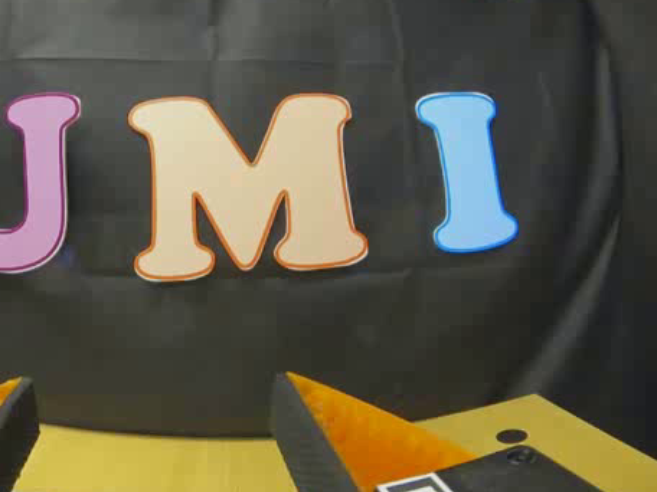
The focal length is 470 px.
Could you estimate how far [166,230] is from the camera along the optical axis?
623 millimetres

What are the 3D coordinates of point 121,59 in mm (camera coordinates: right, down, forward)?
(-296, -320, 586)

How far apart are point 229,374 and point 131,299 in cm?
20.2

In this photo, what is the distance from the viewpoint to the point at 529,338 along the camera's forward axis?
81.4 cm

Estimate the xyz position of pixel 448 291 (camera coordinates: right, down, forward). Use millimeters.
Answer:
(203, 87, 749)

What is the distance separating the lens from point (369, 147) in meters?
0.71

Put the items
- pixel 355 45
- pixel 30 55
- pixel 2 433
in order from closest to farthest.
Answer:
pixel 2 433 < pixel 30 55 < pixel 355 45

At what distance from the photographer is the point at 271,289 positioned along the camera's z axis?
0.68 m

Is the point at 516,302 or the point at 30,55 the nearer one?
the point at 30,55

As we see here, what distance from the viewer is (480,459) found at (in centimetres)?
9.5

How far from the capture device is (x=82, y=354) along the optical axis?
614 millimetres

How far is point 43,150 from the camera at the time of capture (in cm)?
55.1

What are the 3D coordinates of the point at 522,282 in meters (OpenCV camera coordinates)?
(0.359, 0.083, 0.789)

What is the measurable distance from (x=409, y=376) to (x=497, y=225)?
0.32 m

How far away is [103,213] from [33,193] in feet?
0.36

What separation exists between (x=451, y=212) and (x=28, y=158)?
0.67 metres

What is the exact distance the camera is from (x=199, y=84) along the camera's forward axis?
625mm

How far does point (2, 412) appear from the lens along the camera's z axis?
103mm

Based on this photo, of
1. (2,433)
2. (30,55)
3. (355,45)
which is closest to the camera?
(2,433)

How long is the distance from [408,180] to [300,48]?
291 mm

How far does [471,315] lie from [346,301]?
0.23m

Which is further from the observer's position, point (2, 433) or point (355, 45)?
point (355, 45)

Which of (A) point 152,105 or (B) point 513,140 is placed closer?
(A) point 152,105
